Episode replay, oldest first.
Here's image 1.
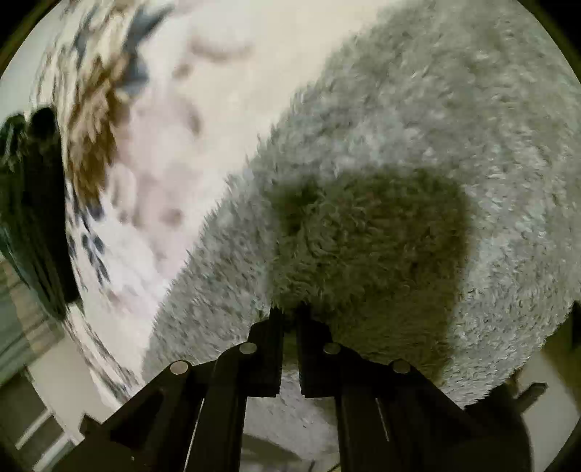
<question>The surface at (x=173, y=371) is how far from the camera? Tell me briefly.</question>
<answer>From the lens, the surface at (x=173, y=371) is about 71mm away.</answer>
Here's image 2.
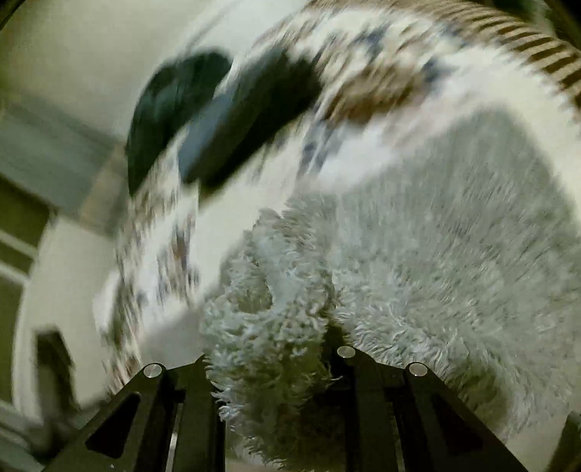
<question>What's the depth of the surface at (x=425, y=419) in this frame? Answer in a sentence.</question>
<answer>The surface at (x=425, y=419) has a depth from the camera of 45mm.</answer>
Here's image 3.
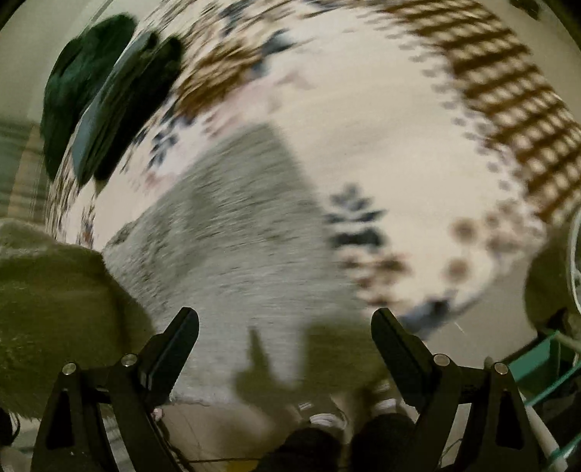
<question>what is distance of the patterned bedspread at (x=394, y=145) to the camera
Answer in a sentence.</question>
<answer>The estimated depth of the patterned bedspread at (x=394, y=145) from the camera is 200mm.</answer>
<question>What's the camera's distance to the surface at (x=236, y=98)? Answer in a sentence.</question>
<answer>The estimated depth of the surface at (x=236, y=98) from the camera is 263mm.</answer>
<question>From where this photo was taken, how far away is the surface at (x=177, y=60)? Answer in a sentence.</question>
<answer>The picture puts the surface at (x=177, y=60) at a depth of 327mm.</answer>
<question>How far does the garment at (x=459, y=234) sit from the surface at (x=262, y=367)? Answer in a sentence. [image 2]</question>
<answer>The Euclidean distance from the surface at (x=262, y=367) to the garment at (x=459, y=234) measures 180mm.</answer>
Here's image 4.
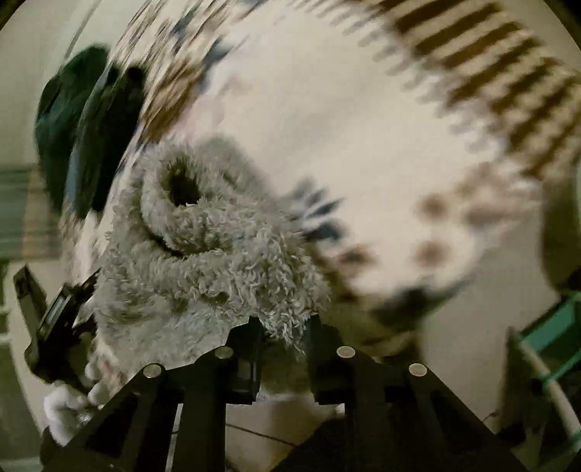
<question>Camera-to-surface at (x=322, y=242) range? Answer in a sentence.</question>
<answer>The distance between the lens and the surface at (x=322, y=242) is 212mm.</answer>
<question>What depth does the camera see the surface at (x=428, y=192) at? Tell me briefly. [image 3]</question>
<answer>The depth of the surface at (x=428, y=192) is 192mm.</answer>
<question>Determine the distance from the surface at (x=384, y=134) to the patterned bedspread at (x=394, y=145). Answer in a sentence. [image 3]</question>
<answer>The distance separating the surface at (x=384, y=134) and the patterned bedspread at (x=394, y=145) is roughly 14mm.</answer>
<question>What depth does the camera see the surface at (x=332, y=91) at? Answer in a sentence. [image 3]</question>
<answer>The distance between the lens and the surface at (x=332, y=91) is 215mm.</answer>
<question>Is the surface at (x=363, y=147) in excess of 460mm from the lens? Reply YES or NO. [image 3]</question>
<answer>NO.</answer>
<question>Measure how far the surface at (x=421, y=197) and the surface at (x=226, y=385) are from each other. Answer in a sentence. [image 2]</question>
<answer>The direct distance between the surface at (x=421, y=197) and the surface at (x=226, y=385) works out to 210mm.</answer>
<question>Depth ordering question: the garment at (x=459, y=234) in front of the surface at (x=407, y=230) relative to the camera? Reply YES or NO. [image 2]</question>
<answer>YES.</answer>
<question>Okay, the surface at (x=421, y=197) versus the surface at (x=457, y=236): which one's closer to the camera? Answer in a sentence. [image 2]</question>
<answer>Of the surface at (x=421, y=197) and the surface at (x=457, y=236), nearest the camera position is the surface at (x=457, y=236).</answer>
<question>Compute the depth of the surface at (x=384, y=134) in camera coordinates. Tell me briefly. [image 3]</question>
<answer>The surface at (x=384, y=134) sits 200mm from the camera.</answer>
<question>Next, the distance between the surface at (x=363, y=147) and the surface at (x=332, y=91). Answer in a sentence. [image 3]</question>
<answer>A straight line from the surface at (x=363, y=147) to the surface at (x=332, y=91) would be 71mm long.</answer>
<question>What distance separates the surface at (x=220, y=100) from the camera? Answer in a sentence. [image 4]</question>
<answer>The distance between the lens and the surface at (x=220, y=100) is 245mm.</answer>
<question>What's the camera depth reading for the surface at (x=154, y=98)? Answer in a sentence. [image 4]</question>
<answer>Seen from the camera, the surface at (x=154, y=98) lies at a depth of 323mm.</answer>
